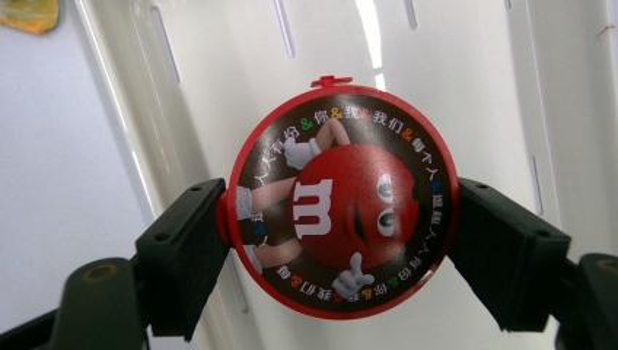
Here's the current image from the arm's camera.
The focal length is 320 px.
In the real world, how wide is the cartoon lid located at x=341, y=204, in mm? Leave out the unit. 56
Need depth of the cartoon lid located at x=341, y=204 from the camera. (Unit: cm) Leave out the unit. 7.4
